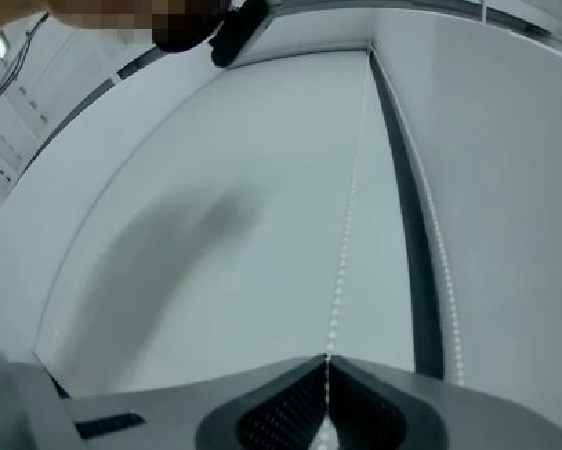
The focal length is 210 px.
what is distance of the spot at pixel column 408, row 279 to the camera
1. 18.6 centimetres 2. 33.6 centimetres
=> 1
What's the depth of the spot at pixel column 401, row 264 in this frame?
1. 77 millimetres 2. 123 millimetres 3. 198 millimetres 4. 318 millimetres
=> 3
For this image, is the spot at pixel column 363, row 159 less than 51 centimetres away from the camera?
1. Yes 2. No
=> 1
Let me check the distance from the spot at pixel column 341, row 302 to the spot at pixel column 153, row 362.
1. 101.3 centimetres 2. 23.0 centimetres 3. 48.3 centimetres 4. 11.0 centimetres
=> 2
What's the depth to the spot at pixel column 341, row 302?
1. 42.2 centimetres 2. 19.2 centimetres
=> 2
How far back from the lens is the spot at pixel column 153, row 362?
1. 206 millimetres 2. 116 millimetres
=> 1
